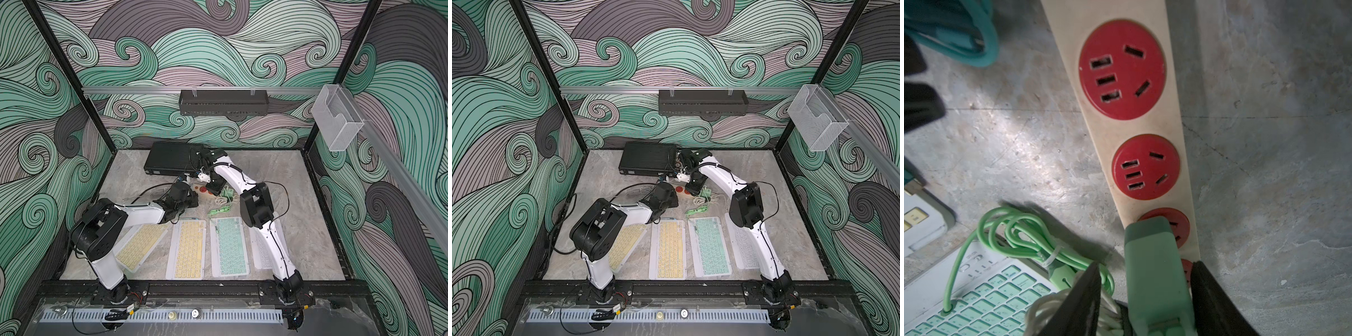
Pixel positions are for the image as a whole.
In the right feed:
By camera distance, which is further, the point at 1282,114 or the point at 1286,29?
the point at 1282,114

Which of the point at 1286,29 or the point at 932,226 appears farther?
the point at 932,226

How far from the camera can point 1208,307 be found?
0.067m

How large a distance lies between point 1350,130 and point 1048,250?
23.9 centimetres

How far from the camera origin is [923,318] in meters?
0.190

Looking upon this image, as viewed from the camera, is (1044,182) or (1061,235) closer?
(1044,182)

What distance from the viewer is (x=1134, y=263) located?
87 millimetres

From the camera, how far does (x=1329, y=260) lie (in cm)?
18.9

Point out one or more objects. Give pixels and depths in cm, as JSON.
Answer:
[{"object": "beige power strip", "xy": [1138, 126], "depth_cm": 8.8}, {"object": "green charger", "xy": [1156, 276], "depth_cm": 8.1}, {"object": "green keyboard", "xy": [990, 302], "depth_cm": 18.6}]

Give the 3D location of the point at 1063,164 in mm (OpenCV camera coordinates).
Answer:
(-43, -2, 131)

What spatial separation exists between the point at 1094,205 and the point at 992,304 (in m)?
0.142

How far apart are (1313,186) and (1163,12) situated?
0.176 m

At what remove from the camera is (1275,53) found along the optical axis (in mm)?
105

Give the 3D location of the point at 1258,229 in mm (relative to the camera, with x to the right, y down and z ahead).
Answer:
(121, 53, 166)

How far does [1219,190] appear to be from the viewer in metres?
0.146

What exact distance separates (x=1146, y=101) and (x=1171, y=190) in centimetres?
4.7

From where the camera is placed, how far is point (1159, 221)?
10.3cm

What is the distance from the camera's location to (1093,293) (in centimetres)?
8.6
